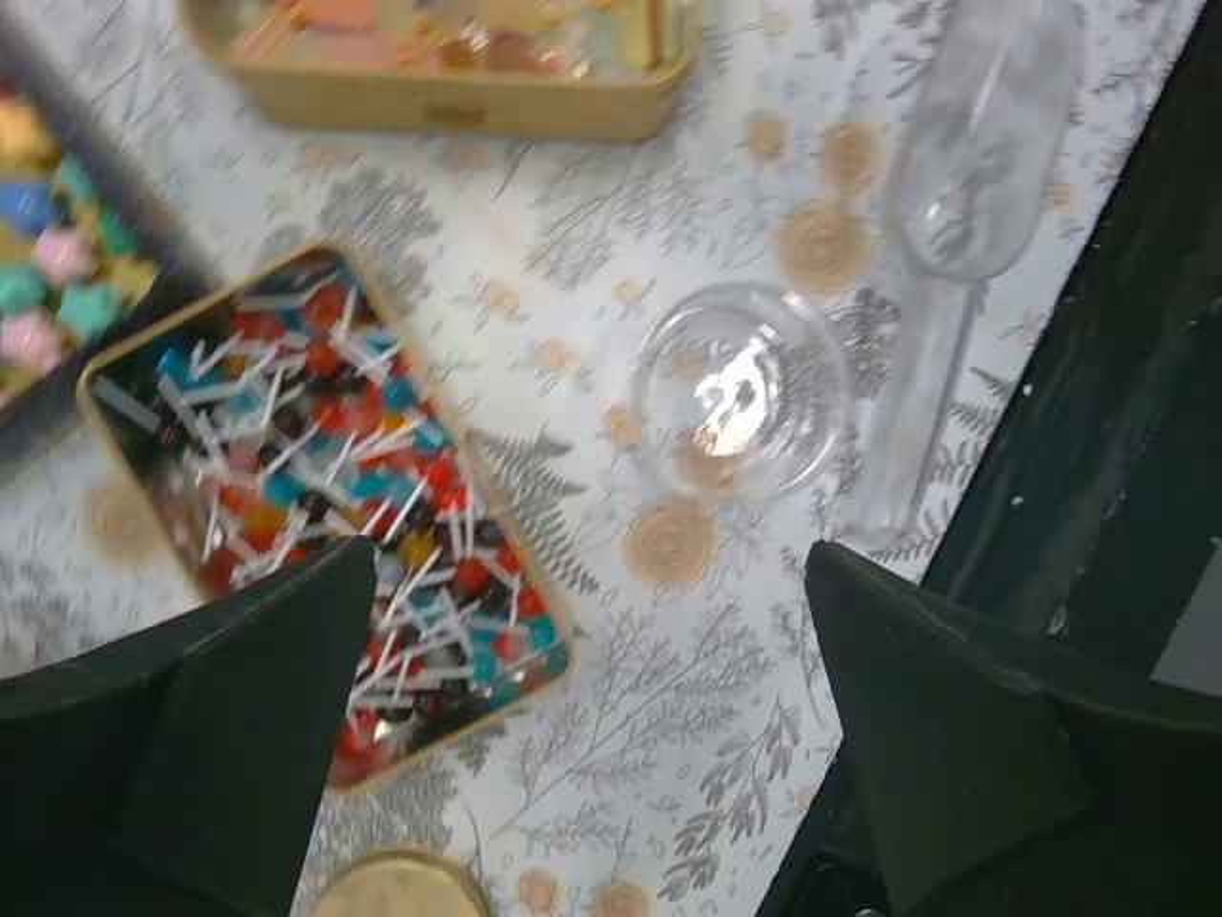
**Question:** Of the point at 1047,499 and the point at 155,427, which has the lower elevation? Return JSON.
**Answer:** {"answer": "point at 1047,499"}

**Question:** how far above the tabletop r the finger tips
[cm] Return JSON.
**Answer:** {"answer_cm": 18.3}

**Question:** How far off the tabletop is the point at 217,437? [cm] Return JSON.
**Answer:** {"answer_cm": 2.0}

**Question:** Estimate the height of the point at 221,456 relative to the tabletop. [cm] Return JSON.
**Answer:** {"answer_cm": 1.9}

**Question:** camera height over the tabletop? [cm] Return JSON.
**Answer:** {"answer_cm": 33.1}

